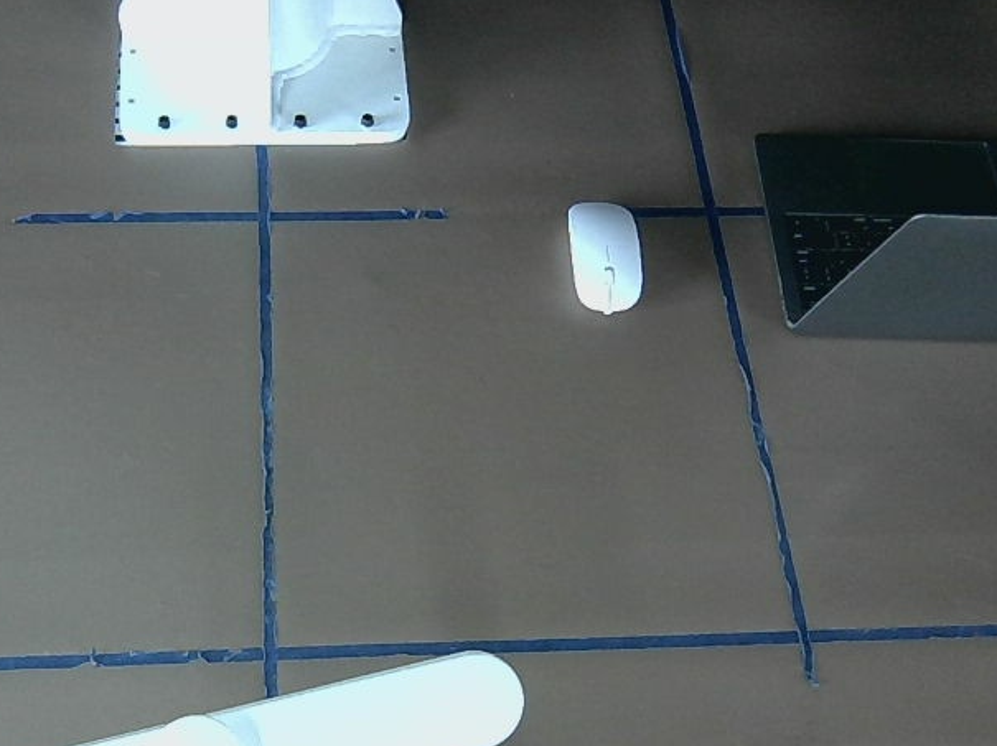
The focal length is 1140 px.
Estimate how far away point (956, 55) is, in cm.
111.8
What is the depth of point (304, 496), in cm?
88.7
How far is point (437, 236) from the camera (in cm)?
100.0
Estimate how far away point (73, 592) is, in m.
0.847
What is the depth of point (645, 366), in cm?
95.7
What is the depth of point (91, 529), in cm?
87.2
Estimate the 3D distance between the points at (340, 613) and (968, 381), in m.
0.575
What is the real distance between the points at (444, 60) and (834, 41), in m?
0.390
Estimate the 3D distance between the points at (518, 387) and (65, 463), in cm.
37.0
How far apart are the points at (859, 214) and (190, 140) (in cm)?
60.1
